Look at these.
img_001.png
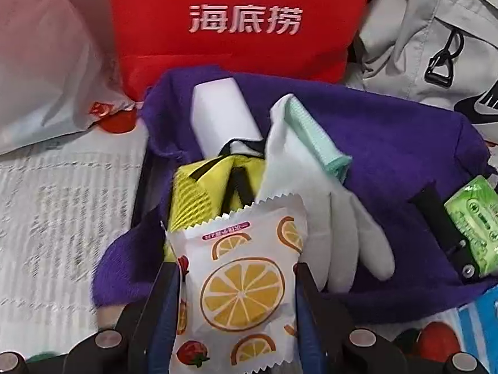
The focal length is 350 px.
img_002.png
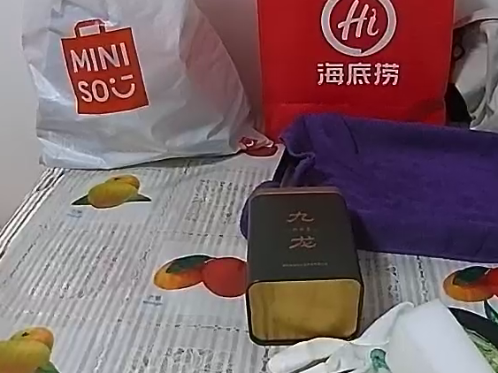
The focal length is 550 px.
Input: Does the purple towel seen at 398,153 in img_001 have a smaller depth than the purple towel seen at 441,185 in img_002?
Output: Yes.
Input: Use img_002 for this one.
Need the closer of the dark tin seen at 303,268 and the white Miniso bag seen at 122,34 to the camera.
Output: dark tin
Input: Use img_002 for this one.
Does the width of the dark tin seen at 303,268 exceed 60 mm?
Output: Yes.
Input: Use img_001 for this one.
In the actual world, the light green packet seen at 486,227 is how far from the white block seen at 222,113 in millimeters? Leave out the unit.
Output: 235
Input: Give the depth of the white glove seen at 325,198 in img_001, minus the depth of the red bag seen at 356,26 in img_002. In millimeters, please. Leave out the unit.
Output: -375
